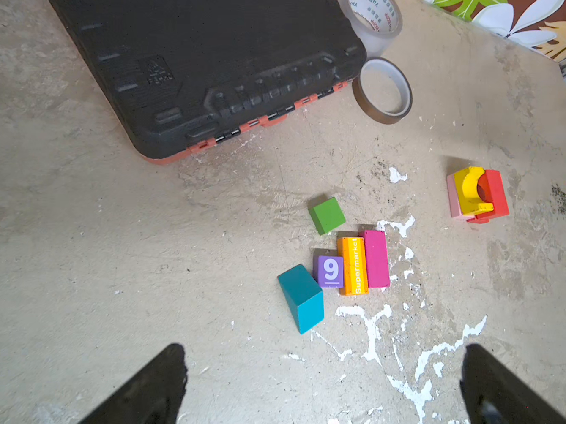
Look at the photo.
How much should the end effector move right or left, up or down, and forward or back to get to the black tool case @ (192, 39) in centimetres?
left by 11.4cm / up by 9.4cm / forward by 22.6cm
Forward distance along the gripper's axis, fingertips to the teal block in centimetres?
14.1cm
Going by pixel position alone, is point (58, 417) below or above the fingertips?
below
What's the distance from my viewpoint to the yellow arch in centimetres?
40.2cm
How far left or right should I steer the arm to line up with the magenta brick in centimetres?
right by 6.1cm
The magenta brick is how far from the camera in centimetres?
32.4cm
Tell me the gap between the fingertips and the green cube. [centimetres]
22.1cm
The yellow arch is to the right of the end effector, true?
yep
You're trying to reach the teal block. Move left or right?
left
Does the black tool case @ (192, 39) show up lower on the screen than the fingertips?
nope
